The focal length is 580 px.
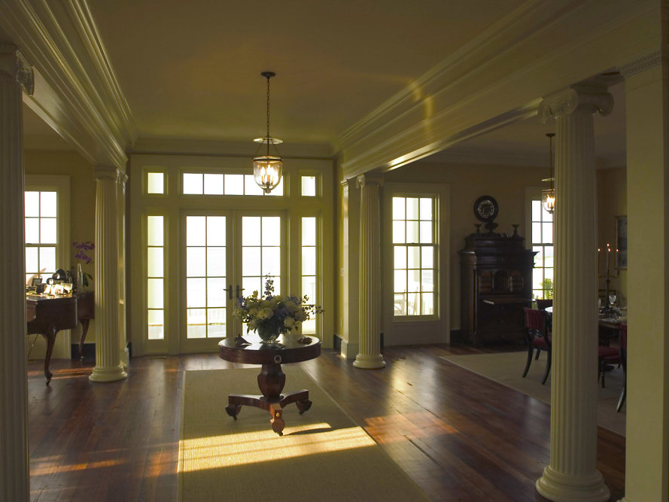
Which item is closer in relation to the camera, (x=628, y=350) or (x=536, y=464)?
(x=628, y=350)

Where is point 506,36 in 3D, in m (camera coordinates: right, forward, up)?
(1.18, 4.03, 1.48)

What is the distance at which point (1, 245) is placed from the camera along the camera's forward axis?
9.00 ft

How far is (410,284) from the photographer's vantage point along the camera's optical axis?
30.5ft

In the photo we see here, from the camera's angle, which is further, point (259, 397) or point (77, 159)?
point (77, 159)

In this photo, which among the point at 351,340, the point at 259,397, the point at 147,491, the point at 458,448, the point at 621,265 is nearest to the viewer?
the point at 147,491

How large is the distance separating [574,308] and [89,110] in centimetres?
393

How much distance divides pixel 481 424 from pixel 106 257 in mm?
4591

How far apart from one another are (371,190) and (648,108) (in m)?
4.85

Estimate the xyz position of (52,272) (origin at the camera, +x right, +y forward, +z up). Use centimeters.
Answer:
(-399, 823, -30)

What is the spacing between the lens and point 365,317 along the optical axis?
306 inches

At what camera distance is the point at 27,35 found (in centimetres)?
296

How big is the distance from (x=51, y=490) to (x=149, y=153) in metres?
5.52

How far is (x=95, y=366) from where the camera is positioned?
693 cm

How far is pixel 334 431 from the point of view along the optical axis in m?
4.95

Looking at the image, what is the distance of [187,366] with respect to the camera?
7.67 m

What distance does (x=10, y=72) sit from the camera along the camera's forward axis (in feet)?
9.14

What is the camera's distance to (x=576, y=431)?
3.64m

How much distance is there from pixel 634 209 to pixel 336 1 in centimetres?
217

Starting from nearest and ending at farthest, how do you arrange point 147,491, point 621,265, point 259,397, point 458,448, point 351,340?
1. point 147,491
2. point 458,448
3. point 259,397
4. point 351,340
5. point 621,265

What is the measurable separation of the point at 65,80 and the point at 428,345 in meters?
6.79

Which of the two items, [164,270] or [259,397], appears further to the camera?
[164,270]

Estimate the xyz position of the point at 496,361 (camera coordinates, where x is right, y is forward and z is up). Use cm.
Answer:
(220, 793, -150)
